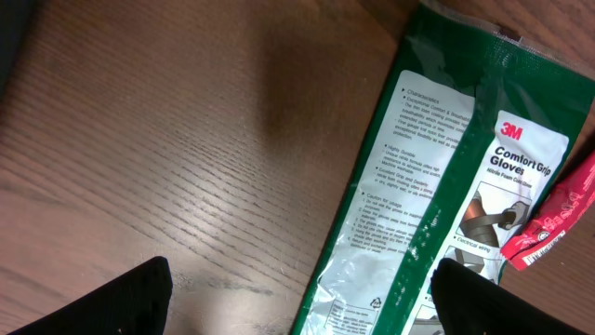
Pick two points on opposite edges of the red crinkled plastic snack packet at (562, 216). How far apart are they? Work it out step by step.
True size ≈ 2.5 cm
Edge pixels: (545, 202), (573, 225)
Apparent size = sqrt((573 - 545)^2 + (225 - 202)^2) = 36 px
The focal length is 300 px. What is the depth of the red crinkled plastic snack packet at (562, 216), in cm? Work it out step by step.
Depth = focal length * true size / apparent size = 300 * 2.5 / 36 = 20.8 cm
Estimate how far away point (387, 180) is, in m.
0.193
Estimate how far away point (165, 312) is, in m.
0.095
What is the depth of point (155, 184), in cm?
19.7
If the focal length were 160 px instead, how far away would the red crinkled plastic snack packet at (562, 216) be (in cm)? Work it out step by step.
Depth = focal length * true size / apparent size = 160 * 2.5 / 36 = 11.1 cm
